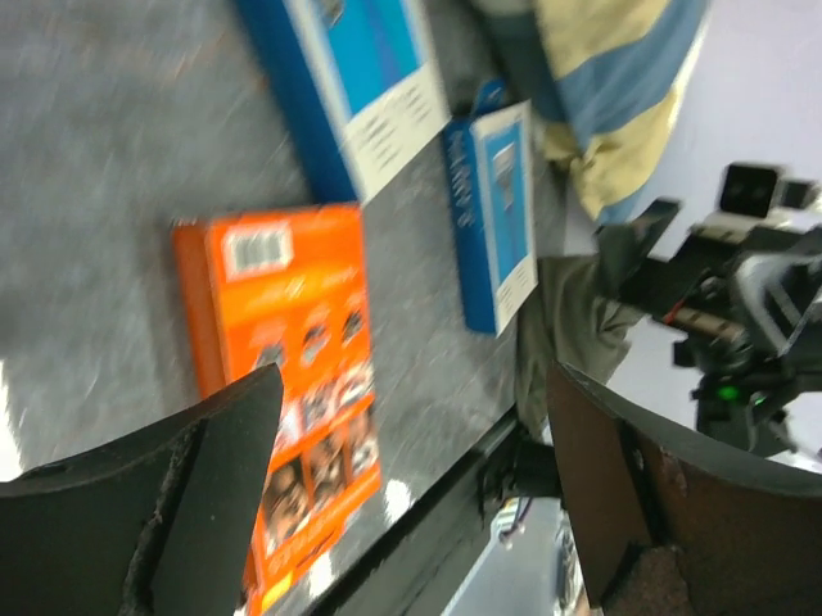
How far the fingers are from the blue box @ (x=489, y=141)? 30.8 cm
